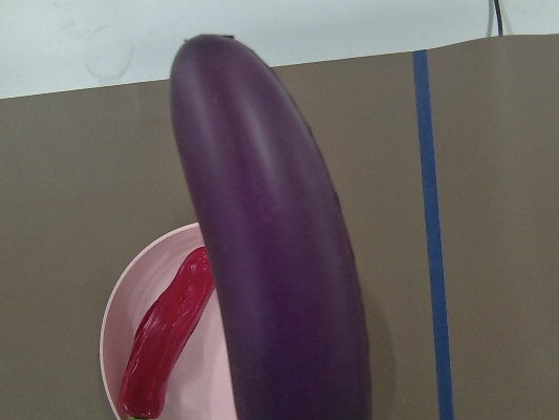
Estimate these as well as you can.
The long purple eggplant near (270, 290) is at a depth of 97 mm.
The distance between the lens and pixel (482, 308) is 362 mm.
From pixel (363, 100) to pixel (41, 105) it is 284 mm.
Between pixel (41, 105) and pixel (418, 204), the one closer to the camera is pixel (418, 204).
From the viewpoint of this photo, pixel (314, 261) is 97 mm away.
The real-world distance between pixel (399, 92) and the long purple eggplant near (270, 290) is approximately 311 mm.
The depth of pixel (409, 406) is 370 mm.
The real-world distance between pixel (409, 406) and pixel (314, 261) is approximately 318 mm.
